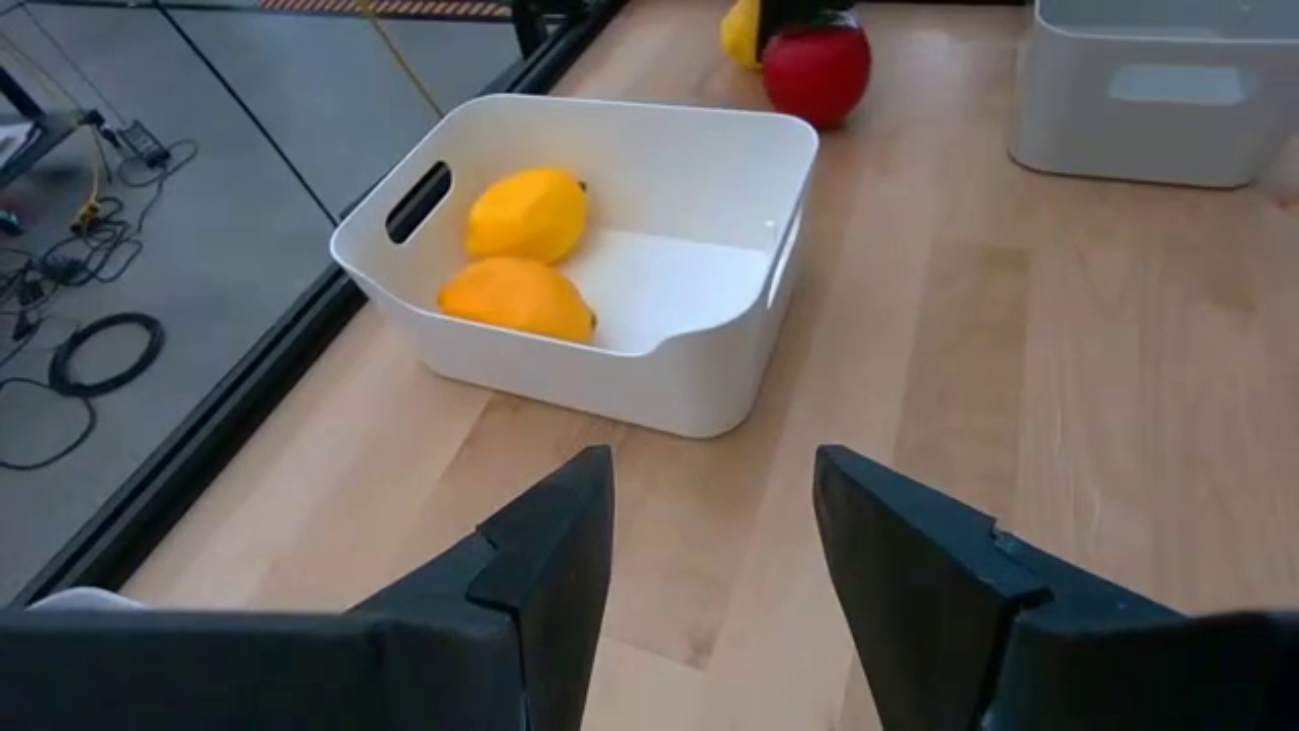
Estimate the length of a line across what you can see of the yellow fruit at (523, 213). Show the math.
True size: about 6.1 cm
Edge pixels: (469, 210), (584, 217)
Size in the image = sqrt((584 - 469)^2 + (217 - 210)^2) = 115 px
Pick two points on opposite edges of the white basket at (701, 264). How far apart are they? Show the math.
True size: about 15.3 cm
Edge pixels: (529, 397), (601, 101)
Size in the image = sqrt((601 - 529)^2 + (397 - 101)^2) = 305 px
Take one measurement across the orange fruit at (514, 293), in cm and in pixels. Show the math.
True size: about 6.5 cm
Edge pixels: (449, 280), (588, 308)
Size in the image = sqrt((588 - 449)^2 + (308 - 280)^2) = 142 px
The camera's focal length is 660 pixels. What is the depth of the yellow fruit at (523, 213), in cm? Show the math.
Distance = focal length * true size / size in the image = 660 * 6.1 / 115 = 35.0 cm
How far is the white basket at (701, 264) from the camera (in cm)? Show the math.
Distance = focal length * true size / size in the image = 660 * 15.3 / 305 = 33.1 cm
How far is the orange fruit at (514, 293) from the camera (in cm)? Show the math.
Distance = focal length * true size / size in the image = 660 * 6.5 / 142 = 30.2 cm
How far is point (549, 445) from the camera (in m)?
0.301
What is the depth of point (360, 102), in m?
2.345
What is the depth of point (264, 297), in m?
1.737
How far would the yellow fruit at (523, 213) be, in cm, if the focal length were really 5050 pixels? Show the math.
Distance = focal length * true size / size in the image = 5050 * 6.1 / 115 = 267.9 cm
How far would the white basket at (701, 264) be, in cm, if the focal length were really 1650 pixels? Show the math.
Distance = focal length * true size / size in the image = 1650 * 15.3 / 305 = 82.8 cm
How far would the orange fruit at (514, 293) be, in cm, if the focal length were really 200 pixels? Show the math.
Distance = focal length * true size / size in the image = 200 * 6.5 / 142 = 9.2 cm
